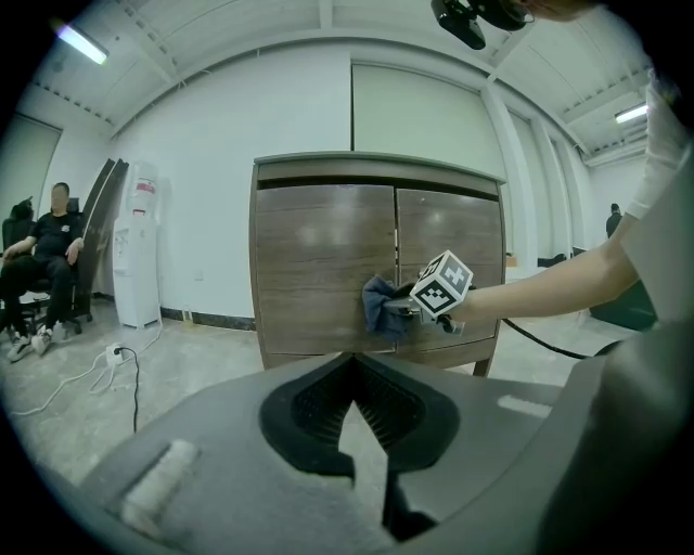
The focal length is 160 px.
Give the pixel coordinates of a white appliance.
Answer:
[139,249]

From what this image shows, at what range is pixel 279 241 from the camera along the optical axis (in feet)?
1.24

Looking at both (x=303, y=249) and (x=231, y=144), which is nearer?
(x=303, y=249)

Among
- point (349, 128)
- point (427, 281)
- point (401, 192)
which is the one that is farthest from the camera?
point (349, 128)

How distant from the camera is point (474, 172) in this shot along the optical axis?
36.5 centimetres

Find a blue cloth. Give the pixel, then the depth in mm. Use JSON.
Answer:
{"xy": [380, 306], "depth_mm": 378}

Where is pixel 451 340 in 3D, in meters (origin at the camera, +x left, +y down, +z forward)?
(-0.303, 0.194, 0.407)

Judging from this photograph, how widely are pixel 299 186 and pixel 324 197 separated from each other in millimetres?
71

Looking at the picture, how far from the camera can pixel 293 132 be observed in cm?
85.1

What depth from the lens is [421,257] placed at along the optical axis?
0.39 metres

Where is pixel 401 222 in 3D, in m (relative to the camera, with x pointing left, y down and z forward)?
(-0.134, -0.127, 0.380)

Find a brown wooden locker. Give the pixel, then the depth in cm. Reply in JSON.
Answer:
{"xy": [326, 261], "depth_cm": 38.6}

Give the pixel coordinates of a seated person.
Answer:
[42,261]

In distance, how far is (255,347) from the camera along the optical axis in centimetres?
75.3

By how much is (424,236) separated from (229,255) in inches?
42.01

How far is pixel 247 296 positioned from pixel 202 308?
415 millimetres

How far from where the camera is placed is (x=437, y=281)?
23.0 centimetres

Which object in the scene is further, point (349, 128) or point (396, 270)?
point (349, 128)

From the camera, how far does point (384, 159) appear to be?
14.45 inches

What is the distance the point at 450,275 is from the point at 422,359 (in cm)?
30.5

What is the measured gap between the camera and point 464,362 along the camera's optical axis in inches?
16.25
